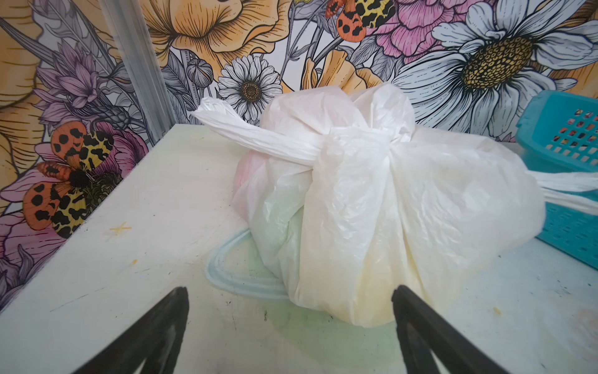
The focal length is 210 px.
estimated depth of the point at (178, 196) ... 28.9 cm.
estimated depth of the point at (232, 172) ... 33.0 cm.
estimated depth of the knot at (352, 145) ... 15.1 cm.
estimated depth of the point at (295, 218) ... 18.1 cm.
